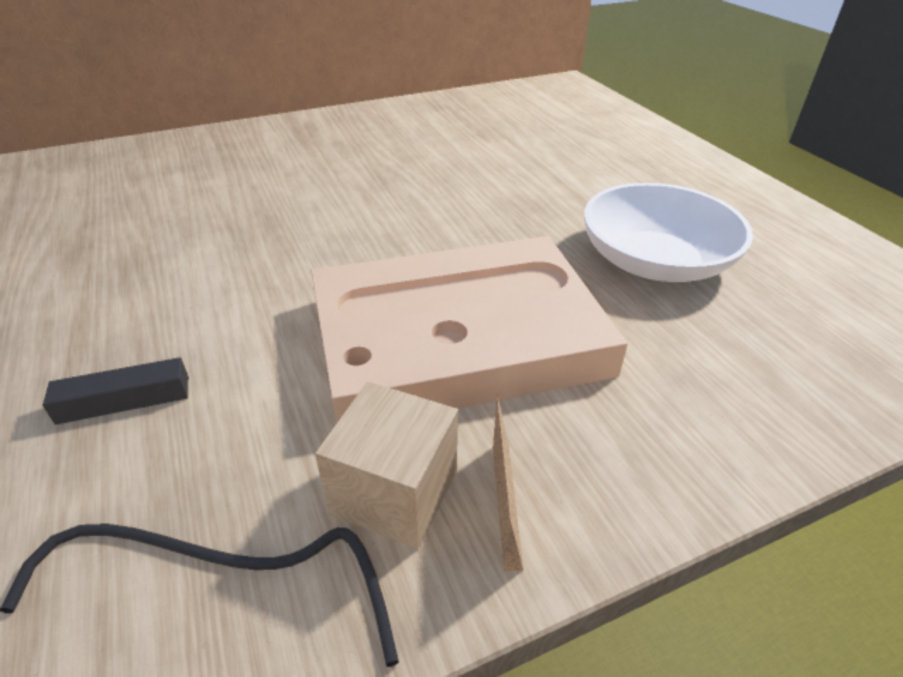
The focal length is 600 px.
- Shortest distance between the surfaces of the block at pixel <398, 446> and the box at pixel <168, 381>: 14 cm
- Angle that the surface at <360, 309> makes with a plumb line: 90°
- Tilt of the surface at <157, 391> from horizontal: 89°
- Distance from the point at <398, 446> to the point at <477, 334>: 13 cm
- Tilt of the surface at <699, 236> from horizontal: 35°
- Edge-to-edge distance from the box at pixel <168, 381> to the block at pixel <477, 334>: 10 cm
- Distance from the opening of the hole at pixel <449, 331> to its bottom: 1 cm
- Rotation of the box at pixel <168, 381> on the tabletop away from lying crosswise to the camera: 17°
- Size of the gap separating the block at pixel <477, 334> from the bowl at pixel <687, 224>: 3 cm
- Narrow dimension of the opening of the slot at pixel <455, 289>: 4 cm
